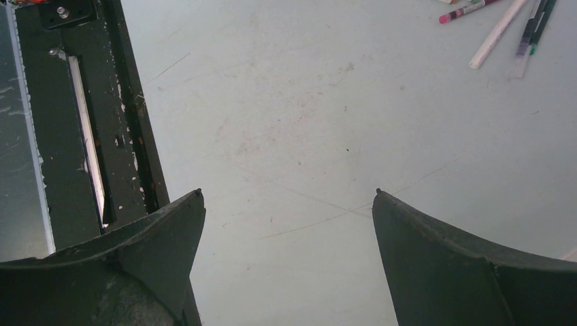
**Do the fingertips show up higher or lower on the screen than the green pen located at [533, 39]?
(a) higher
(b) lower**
b

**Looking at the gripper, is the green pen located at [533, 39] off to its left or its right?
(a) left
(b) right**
b

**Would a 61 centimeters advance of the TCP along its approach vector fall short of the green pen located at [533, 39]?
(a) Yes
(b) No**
b

